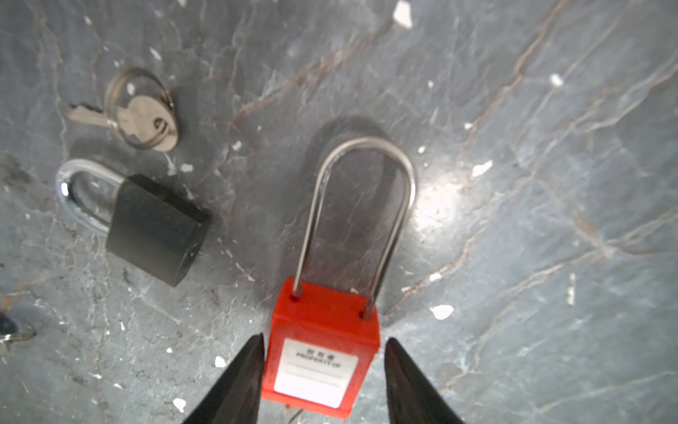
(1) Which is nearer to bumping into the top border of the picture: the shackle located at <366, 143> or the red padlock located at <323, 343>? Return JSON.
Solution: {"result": "the shackle"}
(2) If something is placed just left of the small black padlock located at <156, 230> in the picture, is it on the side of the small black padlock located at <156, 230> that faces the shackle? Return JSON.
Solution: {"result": "no"}
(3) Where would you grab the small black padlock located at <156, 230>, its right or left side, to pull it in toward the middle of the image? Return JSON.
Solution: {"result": "right"}
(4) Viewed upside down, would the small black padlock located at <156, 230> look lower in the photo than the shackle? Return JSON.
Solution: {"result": "no"}
